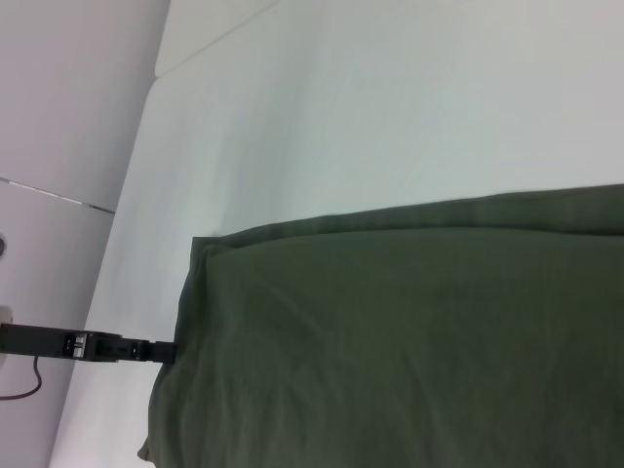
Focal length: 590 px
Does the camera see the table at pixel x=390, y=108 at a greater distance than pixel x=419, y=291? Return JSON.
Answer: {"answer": true}
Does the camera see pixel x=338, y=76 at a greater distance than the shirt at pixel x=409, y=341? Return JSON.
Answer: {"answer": true}
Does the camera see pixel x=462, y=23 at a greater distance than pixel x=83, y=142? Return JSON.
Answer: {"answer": false}
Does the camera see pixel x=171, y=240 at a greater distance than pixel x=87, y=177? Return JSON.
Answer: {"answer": false}
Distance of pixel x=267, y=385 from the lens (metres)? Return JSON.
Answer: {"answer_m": 0.427}
